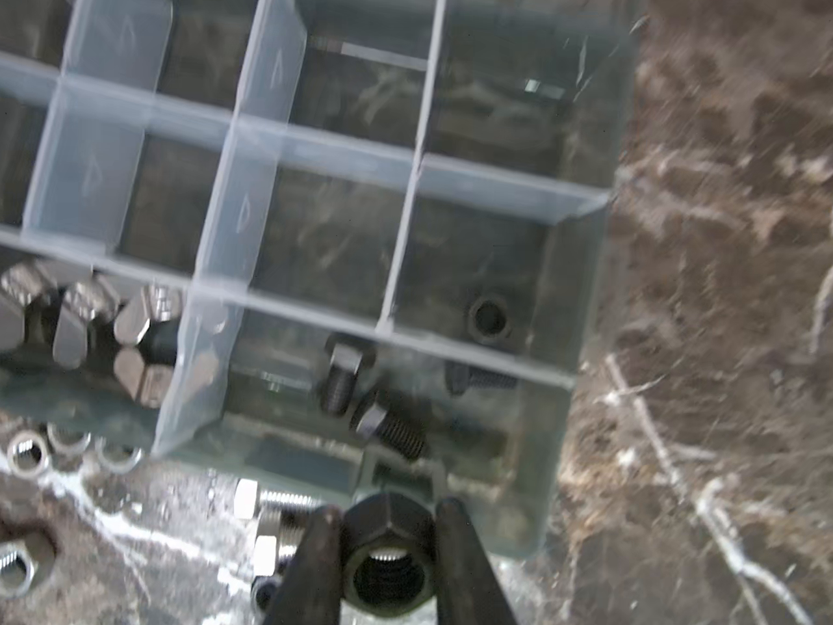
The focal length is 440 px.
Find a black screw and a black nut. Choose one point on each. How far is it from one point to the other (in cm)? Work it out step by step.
Black screw: at (374, 422), depth ≈ 19.4 cm
Black nut: at (387, 525), depth ≈ 9.1 cm
Offset in the image plane ≈ 1.4 cm
Depth offset = 19.4 - 9.1 = 10.3 cm
Straight-line distance = √(offset in the image plane² + depth offset²) = √(1.4² + 10.3²) = 10.4 cm
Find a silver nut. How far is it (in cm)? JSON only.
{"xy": [23, 558], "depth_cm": 21.6}
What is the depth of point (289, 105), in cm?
22.3
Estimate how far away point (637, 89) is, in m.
0.219
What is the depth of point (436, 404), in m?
0.215
